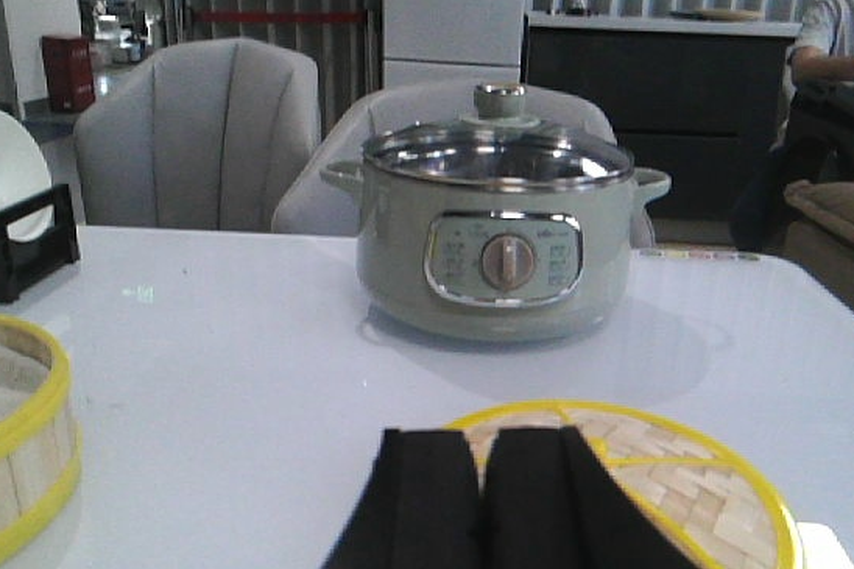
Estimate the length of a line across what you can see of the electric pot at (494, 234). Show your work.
Real size ≈ 18.7 cm
Opposite edges: (494, 119), (500, 341)
Size in the image = √((500 − 494)² + (341 − 119)²) = 222 px
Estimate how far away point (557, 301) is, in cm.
59.9
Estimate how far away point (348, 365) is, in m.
0.59
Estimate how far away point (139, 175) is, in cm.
151.1
